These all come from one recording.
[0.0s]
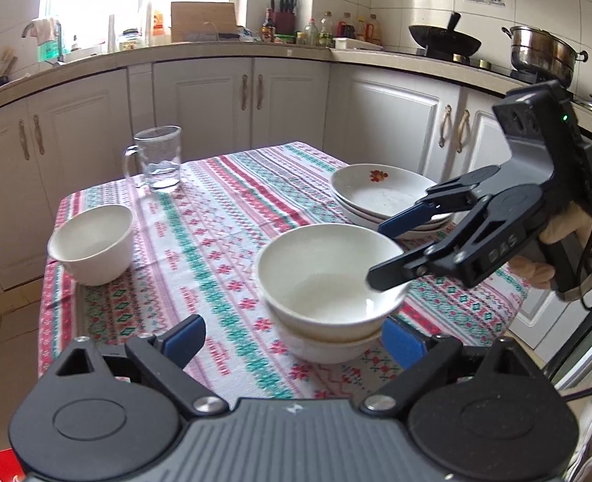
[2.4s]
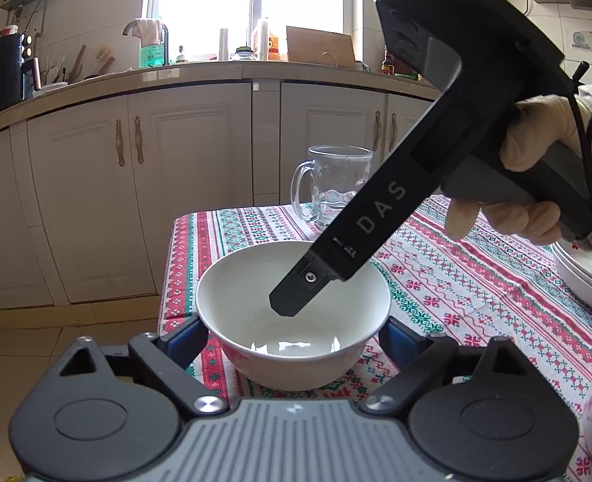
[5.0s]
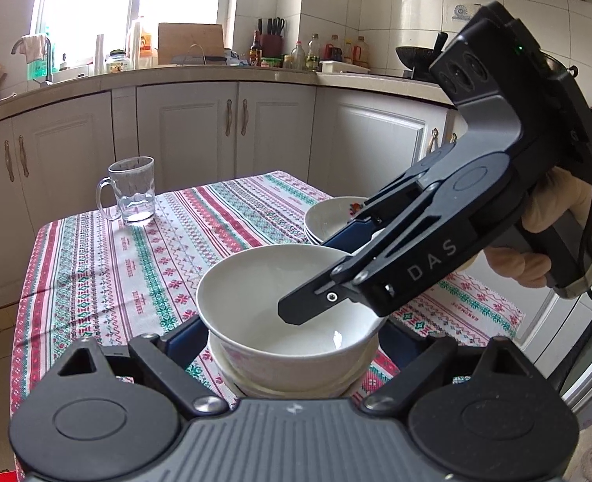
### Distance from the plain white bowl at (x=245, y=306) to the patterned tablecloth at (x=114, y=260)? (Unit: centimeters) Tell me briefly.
It comes to 27.0 centimeters.

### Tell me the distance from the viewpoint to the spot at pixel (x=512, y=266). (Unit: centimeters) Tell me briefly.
The depth is 12.0 centimeters.

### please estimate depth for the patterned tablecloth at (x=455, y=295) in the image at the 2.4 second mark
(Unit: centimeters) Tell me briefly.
23.8 centimeters.

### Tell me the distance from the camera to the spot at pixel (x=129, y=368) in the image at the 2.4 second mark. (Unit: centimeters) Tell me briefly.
The depth is 8.1 centimeters.

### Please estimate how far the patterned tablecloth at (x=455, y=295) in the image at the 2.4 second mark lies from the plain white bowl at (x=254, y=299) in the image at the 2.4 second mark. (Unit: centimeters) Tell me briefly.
The distance is about 18.1 centimeters.

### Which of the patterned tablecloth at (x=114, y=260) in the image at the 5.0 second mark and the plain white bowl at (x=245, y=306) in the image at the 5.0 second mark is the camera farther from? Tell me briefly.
The patterned tablecloth.

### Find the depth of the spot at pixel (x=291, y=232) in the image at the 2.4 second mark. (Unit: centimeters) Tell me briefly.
That's 35.3 centimeters.

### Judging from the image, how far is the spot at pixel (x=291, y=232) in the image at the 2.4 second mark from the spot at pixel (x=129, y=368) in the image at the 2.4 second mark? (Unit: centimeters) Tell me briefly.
It comes to 28.2 centimeters.

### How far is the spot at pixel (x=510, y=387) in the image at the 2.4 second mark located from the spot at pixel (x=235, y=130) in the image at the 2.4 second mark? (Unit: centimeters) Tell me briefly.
Just about 87.4 centimeters.

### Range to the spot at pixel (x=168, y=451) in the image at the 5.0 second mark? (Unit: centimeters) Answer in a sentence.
The spot at pixel (x=168, y=451) in the image at the 5.0 second mark sits about 3.9 centimeters away.

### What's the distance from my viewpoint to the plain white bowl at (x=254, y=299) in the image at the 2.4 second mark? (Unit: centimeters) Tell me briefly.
I'd estimate 19.2 centimeters.

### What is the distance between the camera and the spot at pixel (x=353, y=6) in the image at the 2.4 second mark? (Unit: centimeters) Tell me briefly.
About 120.0 centimeters.

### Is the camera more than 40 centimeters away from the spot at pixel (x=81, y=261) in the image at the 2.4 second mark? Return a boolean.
True

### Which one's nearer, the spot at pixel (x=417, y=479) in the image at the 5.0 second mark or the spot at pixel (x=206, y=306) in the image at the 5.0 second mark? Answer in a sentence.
The spot at pixel (x=417, y=479) in the image at the 5.0 second mark is in front.

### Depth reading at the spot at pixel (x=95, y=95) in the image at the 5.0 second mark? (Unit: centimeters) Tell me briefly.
Looks like 68.1 centimeters.

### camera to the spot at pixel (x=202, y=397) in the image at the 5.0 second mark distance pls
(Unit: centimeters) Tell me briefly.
That's 5.9 centimeters.

